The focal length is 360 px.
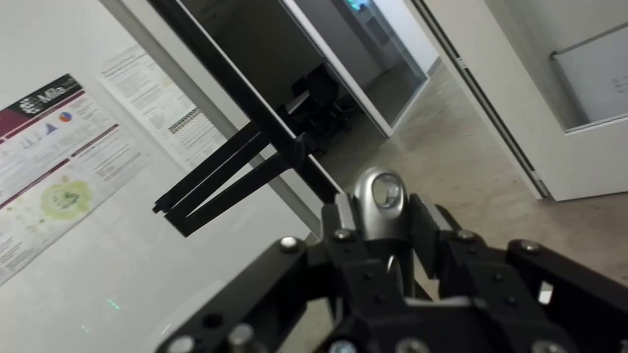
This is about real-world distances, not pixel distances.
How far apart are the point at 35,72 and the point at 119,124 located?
521mm

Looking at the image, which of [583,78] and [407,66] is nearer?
[583,78]

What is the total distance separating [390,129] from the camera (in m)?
4.676

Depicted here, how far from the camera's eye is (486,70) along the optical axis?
5.254ft

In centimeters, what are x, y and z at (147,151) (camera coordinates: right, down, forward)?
(-112.5, -16.8, 244.5)

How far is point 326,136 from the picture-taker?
524.5 centimetres

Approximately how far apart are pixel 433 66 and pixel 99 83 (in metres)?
4.614

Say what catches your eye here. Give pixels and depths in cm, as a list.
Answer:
- spoon [381,216]: 15.6 cm

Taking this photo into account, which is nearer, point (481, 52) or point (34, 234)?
point (481, 52)

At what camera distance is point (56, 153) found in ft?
6.982

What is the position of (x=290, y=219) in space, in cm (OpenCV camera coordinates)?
(-17.7, 32.6, 273.5)

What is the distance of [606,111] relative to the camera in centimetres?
153.5

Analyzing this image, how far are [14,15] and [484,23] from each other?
2.580m

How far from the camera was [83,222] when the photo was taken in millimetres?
2142

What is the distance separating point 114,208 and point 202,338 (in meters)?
2.496

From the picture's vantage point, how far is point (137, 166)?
2386mm

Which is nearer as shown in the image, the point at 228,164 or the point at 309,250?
the point at 309,250

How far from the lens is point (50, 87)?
2183mm
